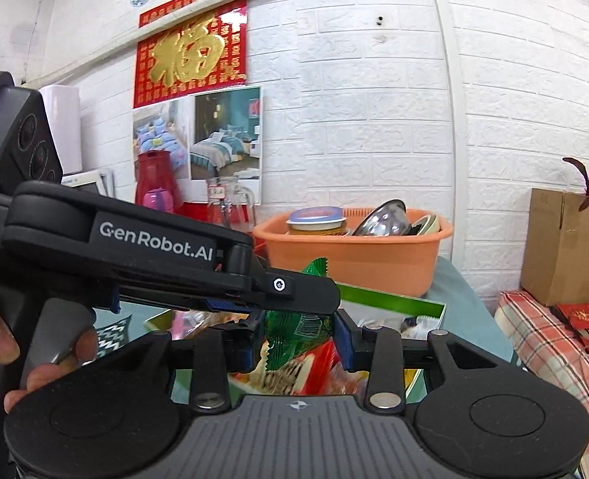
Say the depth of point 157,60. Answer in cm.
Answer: 65.2 cm
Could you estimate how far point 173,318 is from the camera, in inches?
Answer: 12.6 in
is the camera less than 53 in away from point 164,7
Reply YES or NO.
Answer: YES
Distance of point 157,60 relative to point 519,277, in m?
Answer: 1.111 m
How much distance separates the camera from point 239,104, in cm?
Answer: 62.6 cm
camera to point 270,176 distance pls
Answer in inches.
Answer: 26.7 in
